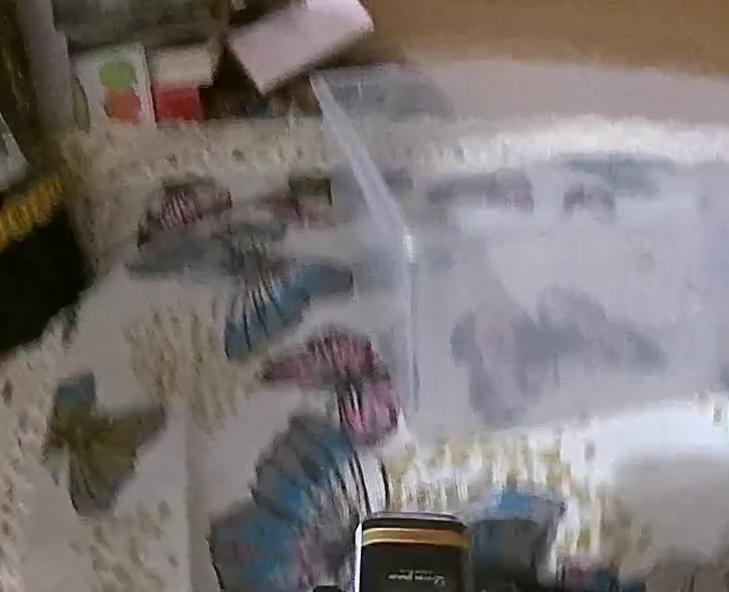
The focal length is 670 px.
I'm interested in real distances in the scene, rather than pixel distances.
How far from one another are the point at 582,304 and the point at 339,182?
0.194 metres

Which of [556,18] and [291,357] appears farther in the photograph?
[556,18]

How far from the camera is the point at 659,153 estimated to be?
33.0 centimetres

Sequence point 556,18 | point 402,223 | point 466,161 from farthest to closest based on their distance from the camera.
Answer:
point 556,18
point 466,161
point 402,223

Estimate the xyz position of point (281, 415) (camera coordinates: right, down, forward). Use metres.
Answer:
(-0.027, 0.037, 0.207)

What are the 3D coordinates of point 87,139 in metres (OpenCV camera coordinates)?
(-0.129, -0.079, 0.290)

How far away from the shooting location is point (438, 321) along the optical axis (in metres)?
0.165

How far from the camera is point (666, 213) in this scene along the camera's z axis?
6.23 inches

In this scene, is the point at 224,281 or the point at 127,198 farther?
the point at 127,198

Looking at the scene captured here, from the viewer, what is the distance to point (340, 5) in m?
0.337

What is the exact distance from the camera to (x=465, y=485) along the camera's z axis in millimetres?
182

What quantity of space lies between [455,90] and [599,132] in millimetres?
81

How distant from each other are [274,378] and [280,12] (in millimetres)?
211

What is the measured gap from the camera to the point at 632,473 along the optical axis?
18.2 cm

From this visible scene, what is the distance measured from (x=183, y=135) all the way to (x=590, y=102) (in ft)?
0.642

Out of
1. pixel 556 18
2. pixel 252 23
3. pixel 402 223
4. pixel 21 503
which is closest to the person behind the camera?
pixel 402 223

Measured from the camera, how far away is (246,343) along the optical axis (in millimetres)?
240

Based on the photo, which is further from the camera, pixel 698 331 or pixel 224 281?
pixel 224 281

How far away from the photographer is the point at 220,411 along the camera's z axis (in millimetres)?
211

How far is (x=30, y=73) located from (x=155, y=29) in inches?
2.69

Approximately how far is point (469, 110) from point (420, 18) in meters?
0.155

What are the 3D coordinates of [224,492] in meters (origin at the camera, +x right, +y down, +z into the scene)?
(-0.041, 0.055, 0.181)

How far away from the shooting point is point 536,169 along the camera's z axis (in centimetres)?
37.0
